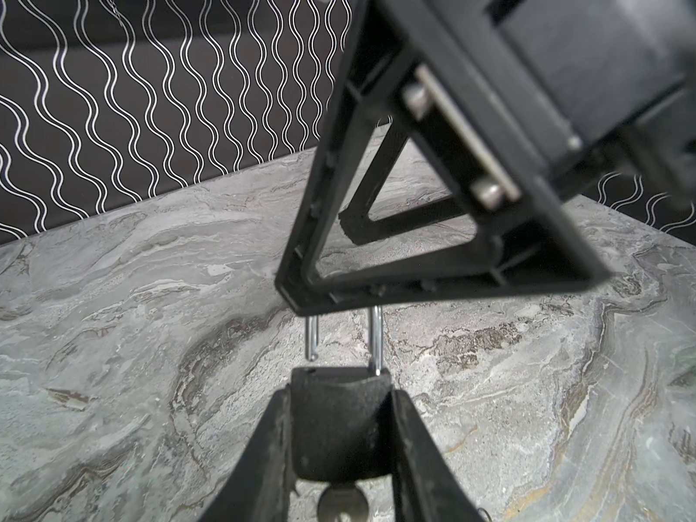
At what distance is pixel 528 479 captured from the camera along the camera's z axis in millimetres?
265

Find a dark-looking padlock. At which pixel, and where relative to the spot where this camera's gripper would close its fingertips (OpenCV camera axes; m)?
[339,429], offset (-0.001, 0.001, -0.008)

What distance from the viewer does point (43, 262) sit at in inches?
15.72

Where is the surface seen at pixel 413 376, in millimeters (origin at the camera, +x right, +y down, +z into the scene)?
(69, 115, 320)

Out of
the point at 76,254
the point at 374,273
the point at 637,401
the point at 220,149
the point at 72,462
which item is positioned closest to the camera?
the point at 374,273

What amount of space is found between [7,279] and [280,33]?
21.80 inches

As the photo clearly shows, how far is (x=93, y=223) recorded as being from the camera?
1.493 ft

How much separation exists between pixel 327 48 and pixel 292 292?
67.1 centimetres

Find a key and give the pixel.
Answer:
[341, 503]

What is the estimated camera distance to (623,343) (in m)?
0.357

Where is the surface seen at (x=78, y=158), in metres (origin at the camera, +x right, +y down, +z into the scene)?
(-0.427, -0.151, 0.448)

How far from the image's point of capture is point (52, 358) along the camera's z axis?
31.2 cm

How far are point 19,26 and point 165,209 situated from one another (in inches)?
10.30

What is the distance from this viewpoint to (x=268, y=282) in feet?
1.296

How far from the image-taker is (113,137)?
0.461 meters

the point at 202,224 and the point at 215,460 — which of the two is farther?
the point at 202,224

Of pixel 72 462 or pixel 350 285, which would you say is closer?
pixel 350 285

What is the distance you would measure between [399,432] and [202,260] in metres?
0.402

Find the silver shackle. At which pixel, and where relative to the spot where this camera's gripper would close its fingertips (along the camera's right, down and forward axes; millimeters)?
[376,343], offset (11, -20, 2)

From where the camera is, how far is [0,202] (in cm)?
41.9
